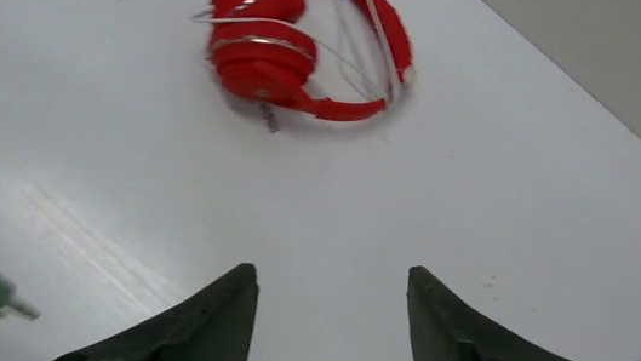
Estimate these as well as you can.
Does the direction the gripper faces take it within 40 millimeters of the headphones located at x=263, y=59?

no

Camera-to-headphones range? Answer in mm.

379 millimeters

